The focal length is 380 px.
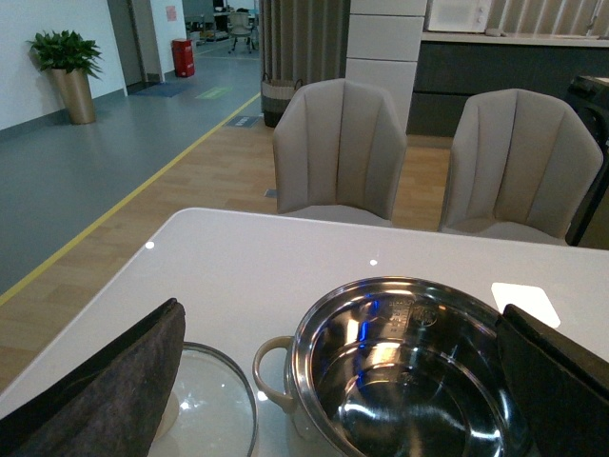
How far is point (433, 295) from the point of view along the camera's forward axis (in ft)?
1.405

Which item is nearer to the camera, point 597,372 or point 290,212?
point 597,372

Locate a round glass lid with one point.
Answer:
(214, 401)

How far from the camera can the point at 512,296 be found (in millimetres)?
644

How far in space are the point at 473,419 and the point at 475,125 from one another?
43.16 inches

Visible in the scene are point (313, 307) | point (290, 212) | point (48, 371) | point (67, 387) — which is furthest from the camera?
point (290, 212)

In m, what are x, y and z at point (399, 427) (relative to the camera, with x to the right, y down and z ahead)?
(0.100, 0.201, 0.393)

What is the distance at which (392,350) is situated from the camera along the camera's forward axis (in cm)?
44.0

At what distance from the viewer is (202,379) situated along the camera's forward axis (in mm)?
484

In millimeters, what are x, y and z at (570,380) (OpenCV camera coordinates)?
(54, 29, 75)

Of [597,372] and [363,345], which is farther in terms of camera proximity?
[363,345]

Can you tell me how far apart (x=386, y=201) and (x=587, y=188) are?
0.662 meters

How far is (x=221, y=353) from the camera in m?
0.512

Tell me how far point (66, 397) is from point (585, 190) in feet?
5.148

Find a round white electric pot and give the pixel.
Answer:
(419, 319)

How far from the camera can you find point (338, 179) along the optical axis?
4.907 feet

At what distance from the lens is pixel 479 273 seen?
693mm

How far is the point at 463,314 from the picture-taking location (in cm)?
41.4
